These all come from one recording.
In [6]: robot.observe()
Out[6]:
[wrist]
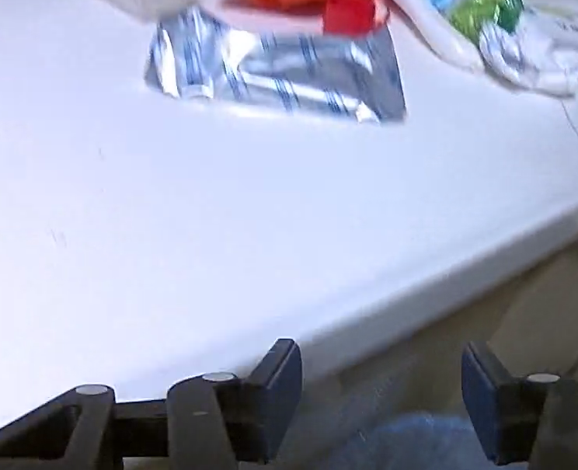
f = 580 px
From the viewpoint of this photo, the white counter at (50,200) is 232 millimetres away.
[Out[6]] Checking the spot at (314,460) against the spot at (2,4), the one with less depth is the spot at (2,4).
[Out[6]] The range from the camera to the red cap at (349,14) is 343 millimetres.
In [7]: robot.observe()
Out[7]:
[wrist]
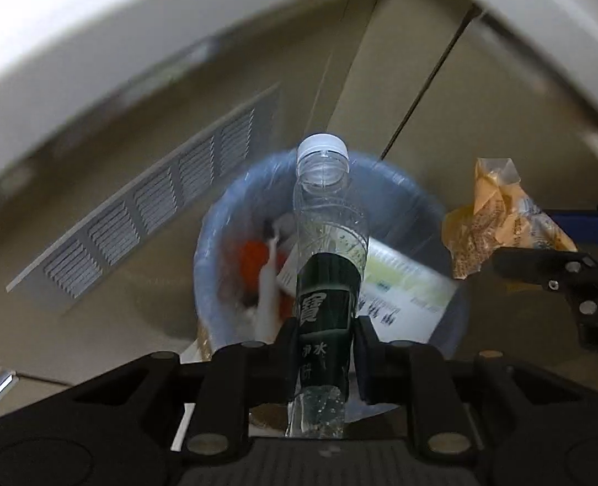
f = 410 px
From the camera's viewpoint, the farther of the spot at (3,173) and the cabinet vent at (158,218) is the cabinet vent at (158,218).
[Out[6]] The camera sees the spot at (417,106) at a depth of 322 millimetres.
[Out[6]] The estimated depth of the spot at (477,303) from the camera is 369 millimetres.
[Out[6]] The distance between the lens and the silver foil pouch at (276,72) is 294 millimetres.
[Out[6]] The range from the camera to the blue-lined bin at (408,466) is 474 millimetres.
